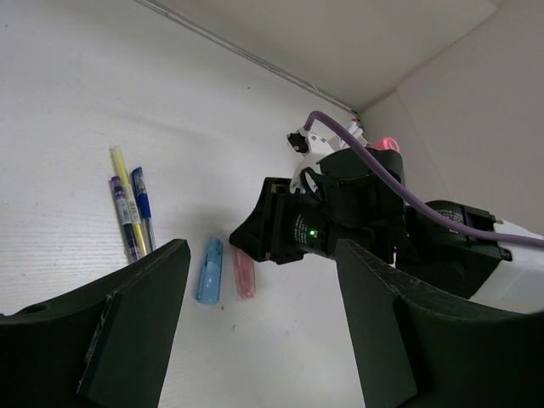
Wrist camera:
Q1. closer one? the blue pen located at (144, 204) / the surface at (80, 354)
A1. surface at (80, 354)

Q2. From the camera's viewpoint, is the surface at (250, 12) closer in than the surface at (189, 292)?
A2. no

Q3. quick q: the surface at (487, 60) farther from cam than the surface at (311, 148)?
A3. yes

Q4. Find the distance between the yellow pen located at (127, 191) and the camera. I need it in mm. Leave out the unit.
A4. 371

